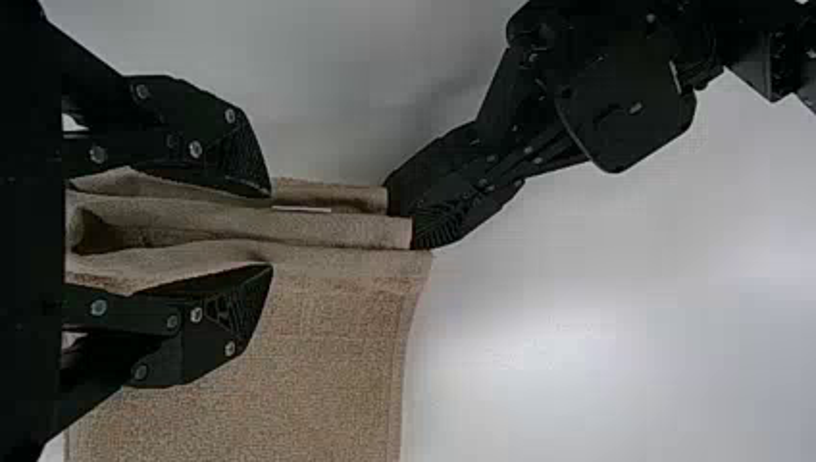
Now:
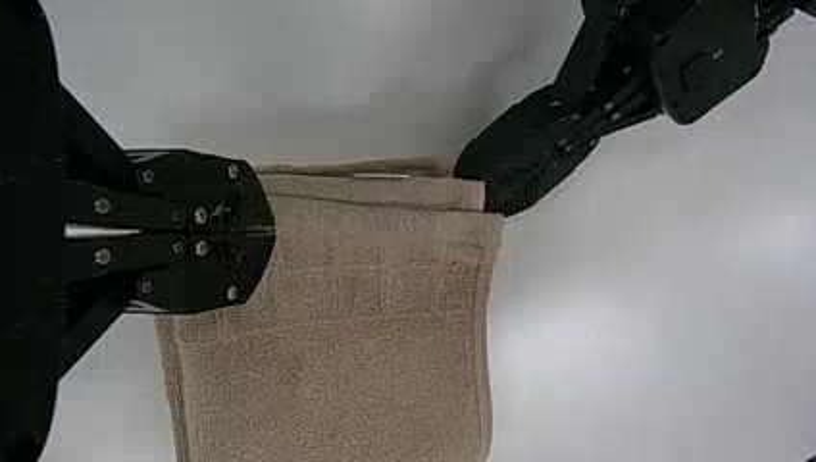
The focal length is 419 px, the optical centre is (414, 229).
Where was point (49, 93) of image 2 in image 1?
on the gripper
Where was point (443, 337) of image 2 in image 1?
[357, 363]
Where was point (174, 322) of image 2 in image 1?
hidden
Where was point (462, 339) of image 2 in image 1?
[378, 366]
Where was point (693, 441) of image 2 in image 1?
out of view
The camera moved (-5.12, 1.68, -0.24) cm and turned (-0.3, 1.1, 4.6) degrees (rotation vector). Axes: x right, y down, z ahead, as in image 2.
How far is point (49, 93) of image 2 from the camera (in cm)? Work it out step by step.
Match in image 1: it moves with the camera, so can't triangulate
Depth by eye ≈ 9.3 cm
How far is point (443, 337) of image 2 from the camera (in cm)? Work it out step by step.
Match in image 1: (357, 363)
Lens distortion: small
Without the rotation = (357, 363) rotated by (0.3, -1.1, -4.6) degrees = (360, 365)
Shift in x = 360 − 443 = -83 px
Pixels from centre = 360 − 414 = -54 px
Depth = (focal length × move right − pixels from centre × move ahead) ÷ shift = (419 × (-5.12) − (-54) × (-0.24)) ÷ (-83) = (-2145.28 − 12.96) ÷ (-83) = -2158.24 ÷ (-83) = 26.0 cm
